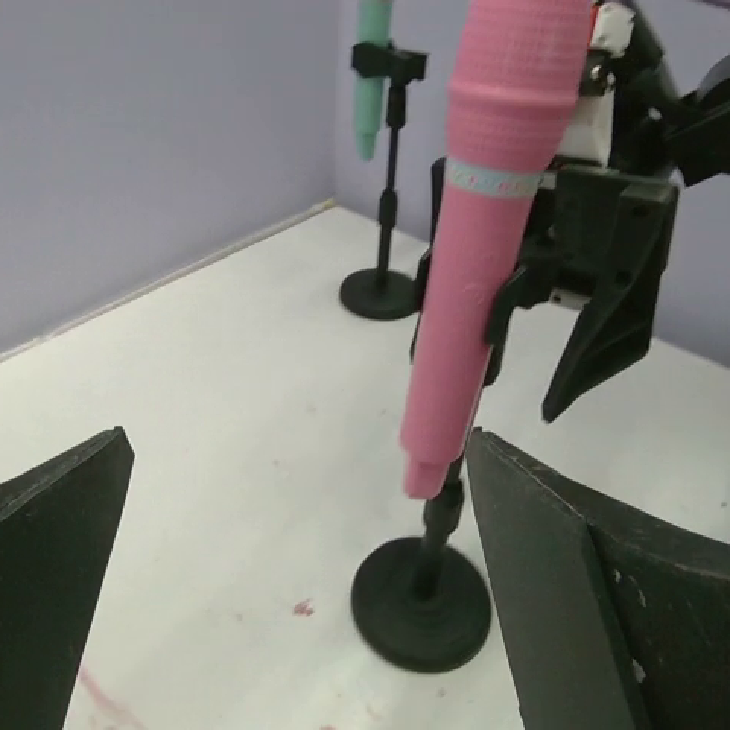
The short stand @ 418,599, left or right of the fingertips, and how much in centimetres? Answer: 8.1 right
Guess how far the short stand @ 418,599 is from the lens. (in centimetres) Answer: 46.0
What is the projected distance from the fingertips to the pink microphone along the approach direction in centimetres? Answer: 11.5
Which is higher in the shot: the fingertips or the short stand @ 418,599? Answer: the fingertips
